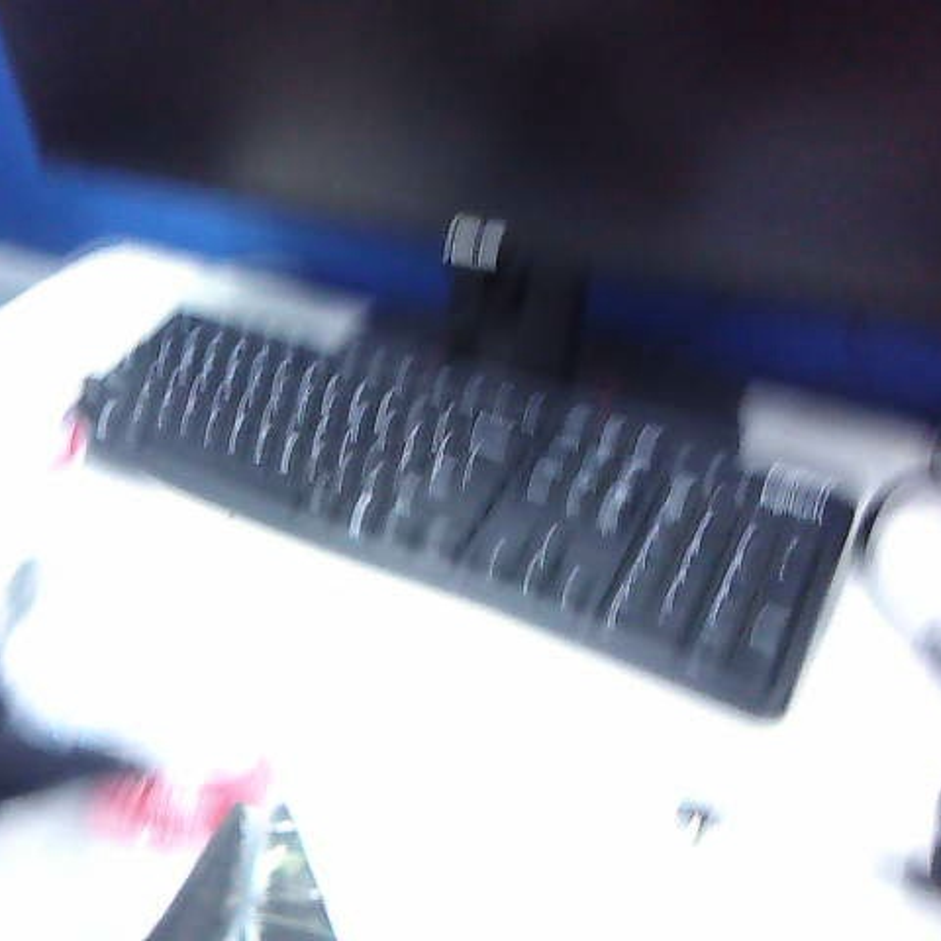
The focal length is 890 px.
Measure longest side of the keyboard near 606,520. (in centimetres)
~43.0 centimetres
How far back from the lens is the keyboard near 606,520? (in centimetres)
~44.6 centimetres
